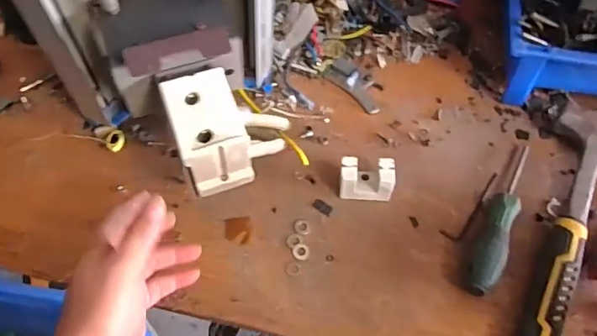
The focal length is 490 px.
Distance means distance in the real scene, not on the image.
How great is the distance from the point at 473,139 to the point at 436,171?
0.067 meters

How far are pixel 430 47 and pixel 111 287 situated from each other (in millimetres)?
482

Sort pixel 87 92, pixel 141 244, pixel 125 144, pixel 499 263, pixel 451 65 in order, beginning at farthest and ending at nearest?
1. pixel 451 65
2. pixel 125 144
3. pixel 87 92
4. pixel 499 263
5. pixel 141 244

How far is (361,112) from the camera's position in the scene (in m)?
0.568

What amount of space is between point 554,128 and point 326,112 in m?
0.255

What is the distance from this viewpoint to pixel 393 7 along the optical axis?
654mm

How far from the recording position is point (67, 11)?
41.6 cm

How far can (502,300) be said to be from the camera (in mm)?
446

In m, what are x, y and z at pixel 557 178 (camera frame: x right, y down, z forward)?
(0.278, 0.011, 0.522)

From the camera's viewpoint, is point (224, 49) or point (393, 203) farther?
point (393, 203)

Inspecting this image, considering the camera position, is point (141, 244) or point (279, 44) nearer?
point (141, 244)

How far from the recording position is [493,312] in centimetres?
43.9

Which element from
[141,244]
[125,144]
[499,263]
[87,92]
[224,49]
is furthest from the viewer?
[125,144]

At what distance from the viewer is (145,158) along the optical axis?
0.528 meters

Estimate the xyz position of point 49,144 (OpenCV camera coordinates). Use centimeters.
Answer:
(-27.9, -2.7, 54.3)

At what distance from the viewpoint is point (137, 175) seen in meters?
0.516

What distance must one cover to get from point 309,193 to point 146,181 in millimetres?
173

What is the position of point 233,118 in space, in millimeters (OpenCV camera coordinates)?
(-54, -41, 401)

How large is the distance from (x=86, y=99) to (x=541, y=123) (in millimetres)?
497

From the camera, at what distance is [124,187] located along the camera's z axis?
506 millimetres

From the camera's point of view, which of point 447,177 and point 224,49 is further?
point 447,177

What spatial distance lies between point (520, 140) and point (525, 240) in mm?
124

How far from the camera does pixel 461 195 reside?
50.9 cm
